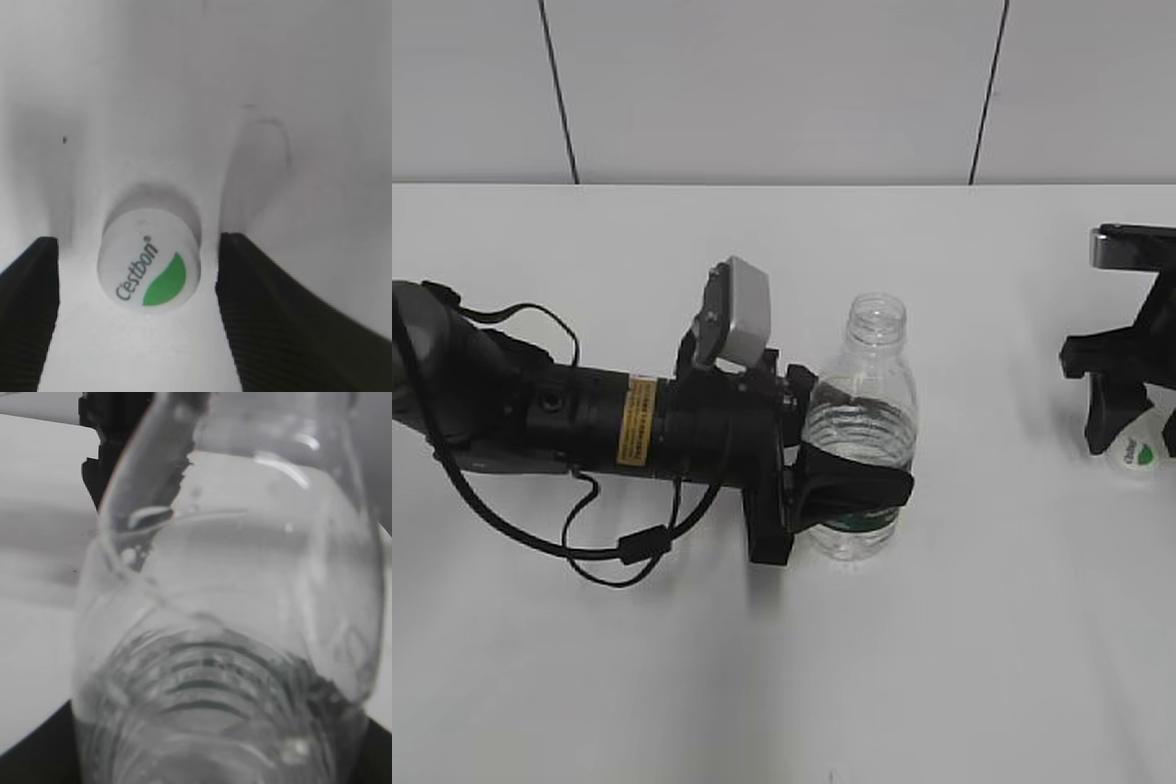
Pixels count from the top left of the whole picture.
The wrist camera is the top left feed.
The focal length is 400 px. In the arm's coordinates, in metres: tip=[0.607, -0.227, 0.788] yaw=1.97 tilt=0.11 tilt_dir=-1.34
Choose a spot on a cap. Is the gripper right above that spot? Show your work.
Cap: pixel (149, 266)
Spot straight below the gripper: (139, 265)
Gap right in the picture: about 0.004 m
Gap up in the picture: about 0.006 m
Picture right, in the arm's axes = (cos(yaw), sin(yaw)) = (cos(1.97), sin(1.97)) = (-0.389, 0.921)
Picture up, in the arm's axes = (-sin(yaw), cos(yaw)) = (-0.921, -0.389)
Move = gap right * picture right + gap up * picture up = 0.004 * (-0.389, 0.921) + 0.006 * (-0.921, -0.389) = (-0.007, 0.001) m
Goal = tip + move = (0.607, -0.227) + (-0.007, 0.001) = (0.600, -0.226) m
Distance to move = sqrt((-0.007)^2 + 0.001^2) = 0.007 m
Lined up (within 0.02 m)? 0.007 < 0.02, so yes
